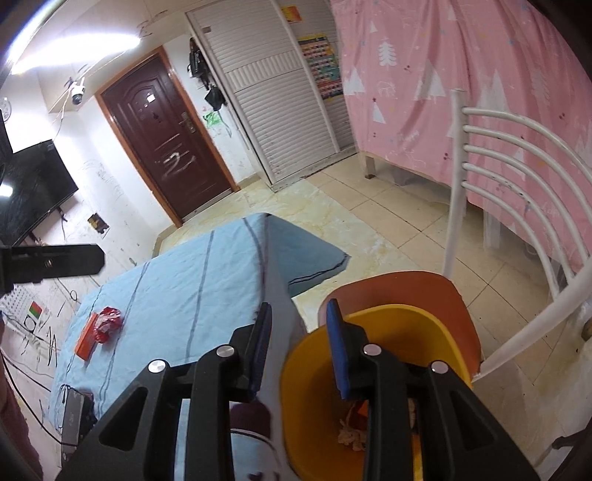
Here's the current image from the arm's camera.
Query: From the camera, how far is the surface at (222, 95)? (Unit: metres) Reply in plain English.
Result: Approximately 1.47 m.
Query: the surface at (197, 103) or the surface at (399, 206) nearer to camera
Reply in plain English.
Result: The surface at (399, 206) is the nearer one.
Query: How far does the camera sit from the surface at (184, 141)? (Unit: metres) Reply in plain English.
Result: 2.04 m or so.
